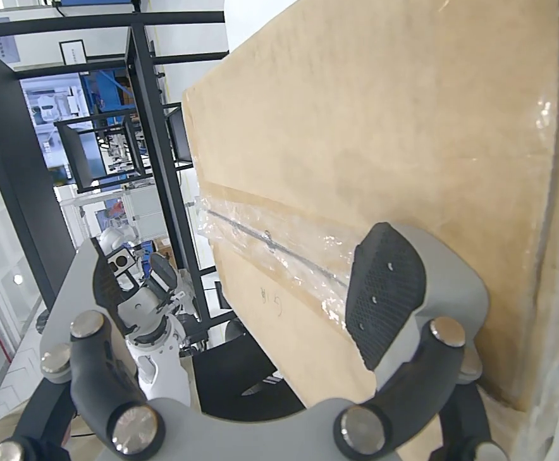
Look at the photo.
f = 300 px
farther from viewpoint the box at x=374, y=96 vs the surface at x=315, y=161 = surface at x=315, y=161
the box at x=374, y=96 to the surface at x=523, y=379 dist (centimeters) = 8.6
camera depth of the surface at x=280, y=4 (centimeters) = 38.9
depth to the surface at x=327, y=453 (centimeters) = 5.5
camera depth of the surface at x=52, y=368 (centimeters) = 7.1
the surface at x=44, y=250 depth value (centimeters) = 67.2
